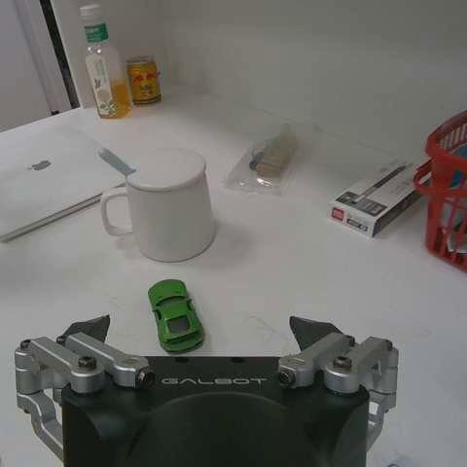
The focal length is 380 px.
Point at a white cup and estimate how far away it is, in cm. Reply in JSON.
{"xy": [165, 192], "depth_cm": 36.6}
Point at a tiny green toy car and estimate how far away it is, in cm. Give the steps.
Location: (181, 333)
Opposite edges: (156, 320), (194, 310)
Size in pixels = √((194 − 156)² + (320 − 310)²) = 39 px
Real size ≈ 3.5 cm
Depth = focal length × real size / size in pixels = 380 × 3.5 / 39 = 34.1 cm
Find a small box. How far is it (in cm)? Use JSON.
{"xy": [367, 206], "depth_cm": 41.9}
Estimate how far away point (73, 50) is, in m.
0.795
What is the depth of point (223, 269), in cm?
39.9
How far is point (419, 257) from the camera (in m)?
0.380
